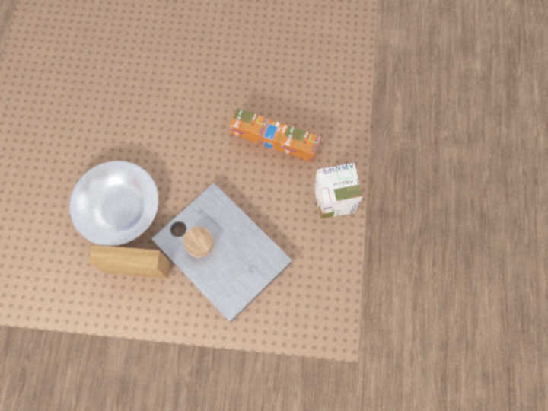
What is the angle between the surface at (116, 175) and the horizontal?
About 44 degrees.
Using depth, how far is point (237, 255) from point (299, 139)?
About 24 centimeters.
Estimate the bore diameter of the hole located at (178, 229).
About 3 centimeters.
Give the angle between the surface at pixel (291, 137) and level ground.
About 0 degrees.
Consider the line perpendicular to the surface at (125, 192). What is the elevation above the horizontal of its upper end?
About 89 degrees.
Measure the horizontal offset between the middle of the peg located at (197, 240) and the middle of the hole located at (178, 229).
About 5 centimeters.
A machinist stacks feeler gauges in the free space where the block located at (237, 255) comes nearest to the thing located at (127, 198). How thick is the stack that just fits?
About 2 centimeters.
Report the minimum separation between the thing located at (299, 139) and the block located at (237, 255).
About 11 centimeters.
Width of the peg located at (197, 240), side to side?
About 5 centimeters.
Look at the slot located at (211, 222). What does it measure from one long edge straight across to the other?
About 1 centimeter.
